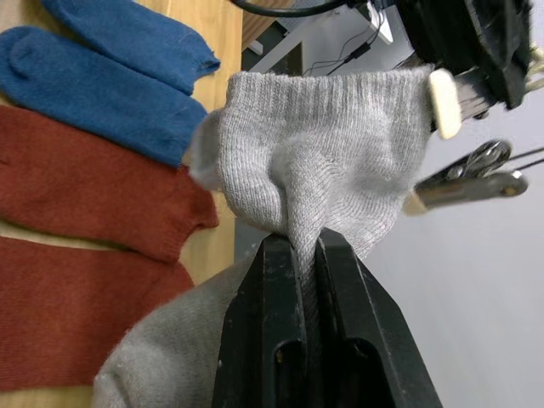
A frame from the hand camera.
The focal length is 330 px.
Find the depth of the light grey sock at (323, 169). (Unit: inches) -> 4.0 inches
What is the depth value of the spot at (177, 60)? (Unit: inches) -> 13.3 inches
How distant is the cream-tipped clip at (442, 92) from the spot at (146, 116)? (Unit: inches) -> 9.9 inches
